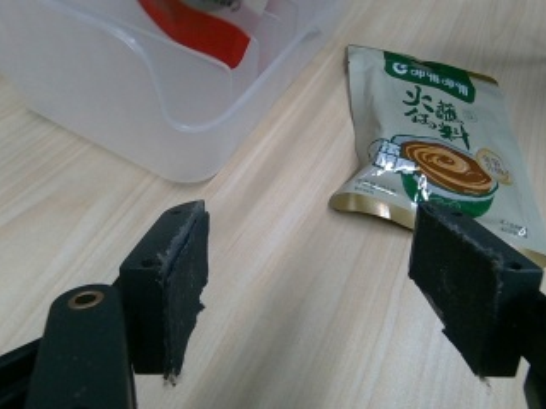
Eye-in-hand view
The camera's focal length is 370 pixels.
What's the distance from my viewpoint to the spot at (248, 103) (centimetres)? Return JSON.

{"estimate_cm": 17.9}

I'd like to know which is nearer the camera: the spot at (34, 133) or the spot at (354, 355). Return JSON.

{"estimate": "spot at (354, 355)"}

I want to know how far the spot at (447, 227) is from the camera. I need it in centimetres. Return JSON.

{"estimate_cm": 8.5}

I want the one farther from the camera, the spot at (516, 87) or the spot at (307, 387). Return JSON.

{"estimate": "spot at (516, 87)"}

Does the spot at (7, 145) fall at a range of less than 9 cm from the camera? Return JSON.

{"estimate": false}

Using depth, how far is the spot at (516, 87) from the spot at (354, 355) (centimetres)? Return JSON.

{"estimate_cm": 27.3}

